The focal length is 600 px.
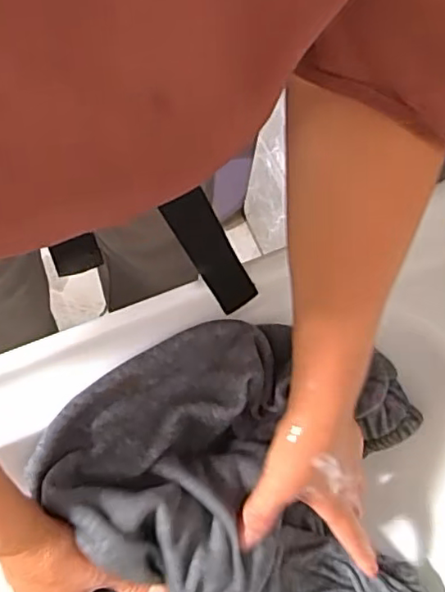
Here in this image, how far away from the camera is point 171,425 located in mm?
454

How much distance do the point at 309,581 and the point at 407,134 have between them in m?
0.348

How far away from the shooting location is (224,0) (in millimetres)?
224

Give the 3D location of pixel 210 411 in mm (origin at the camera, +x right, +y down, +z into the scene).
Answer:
(-10, 90, 463)

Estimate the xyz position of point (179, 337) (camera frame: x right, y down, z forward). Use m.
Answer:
(-0.035, 0.034, 0.477)

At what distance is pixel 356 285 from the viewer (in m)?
0.364

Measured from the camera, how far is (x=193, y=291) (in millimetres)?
485

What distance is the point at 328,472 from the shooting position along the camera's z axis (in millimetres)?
428

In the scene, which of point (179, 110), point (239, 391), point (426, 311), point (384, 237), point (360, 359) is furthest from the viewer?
point (426, 311)

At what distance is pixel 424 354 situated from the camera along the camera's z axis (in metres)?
0.550

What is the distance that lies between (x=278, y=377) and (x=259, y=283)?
7.8cm

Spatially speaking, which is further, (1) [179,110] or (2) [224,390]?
(2) [224,390]

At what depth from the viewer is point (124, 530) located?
399 mm

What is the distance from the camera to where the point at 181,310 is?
19.29 inches

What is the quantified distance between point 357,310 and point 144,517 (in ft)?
0.666

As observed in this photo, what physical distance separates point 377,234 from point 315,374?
10.1 cm

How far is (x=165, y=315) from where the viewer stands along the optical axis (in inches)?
19.26

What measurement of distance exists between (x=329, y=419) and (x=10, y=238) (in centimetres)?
24.5

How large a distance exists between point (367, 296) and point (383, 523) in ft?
0.932

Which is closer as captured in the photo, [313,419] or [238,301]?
[313,419]

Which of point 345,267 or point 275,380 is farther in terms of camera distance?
point 275,380

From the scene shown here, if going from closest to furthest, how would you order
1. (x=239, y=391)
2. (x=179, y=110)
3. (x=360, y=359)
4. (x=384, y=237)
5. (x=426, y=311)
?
(x=179, y=110), (x=384, y=237), (x=360, y=359), (x=239, y=391), (x=426, y=311)

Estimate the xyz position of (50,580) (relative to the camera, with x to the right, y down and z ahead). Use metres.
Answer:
(-0.119, 0.197, 0.393)
